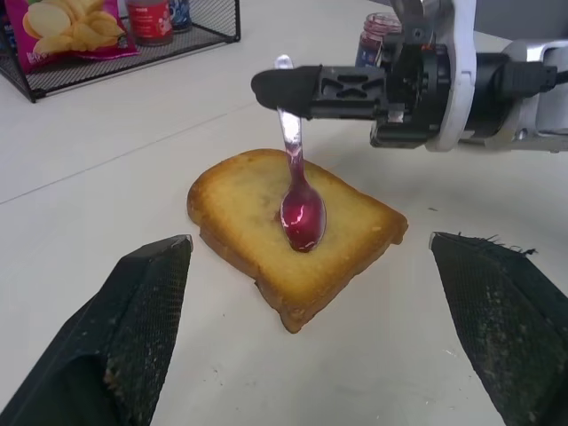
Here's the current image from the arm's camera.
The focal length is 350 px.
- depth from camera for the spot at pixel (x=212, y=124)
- 36.2 centimeters
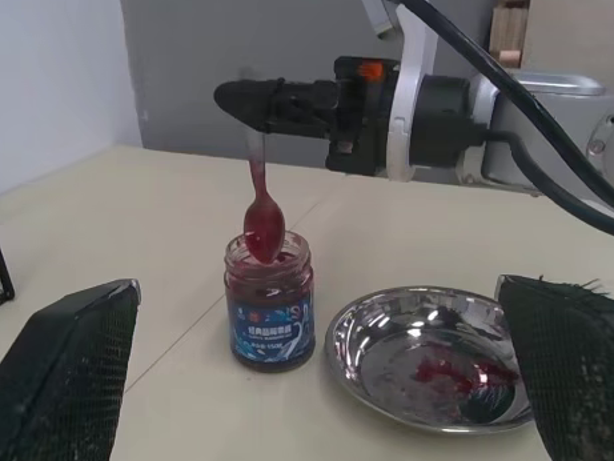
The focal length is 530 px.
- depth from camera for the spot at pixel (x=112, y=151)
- 85.2 centimeters
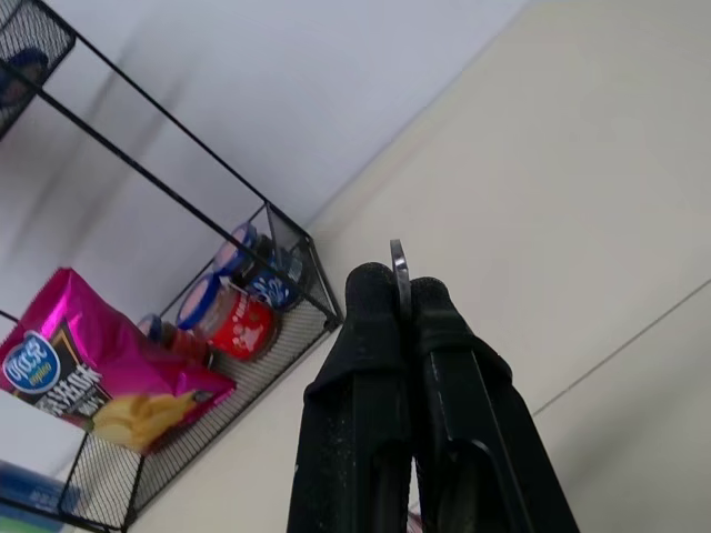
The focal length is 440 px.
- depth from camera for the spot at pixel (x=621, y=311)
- 20.4 centimeters
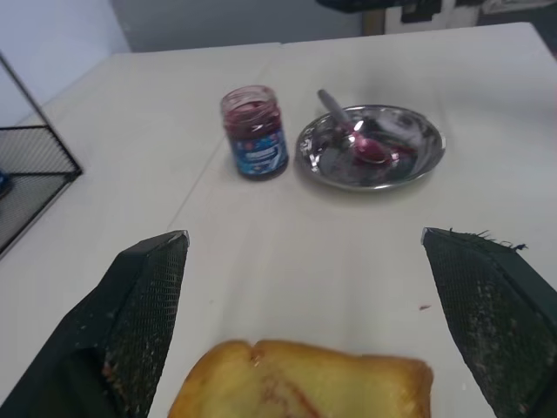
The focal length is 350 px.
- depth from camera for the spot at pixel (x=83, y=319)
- 6.1 centimeters
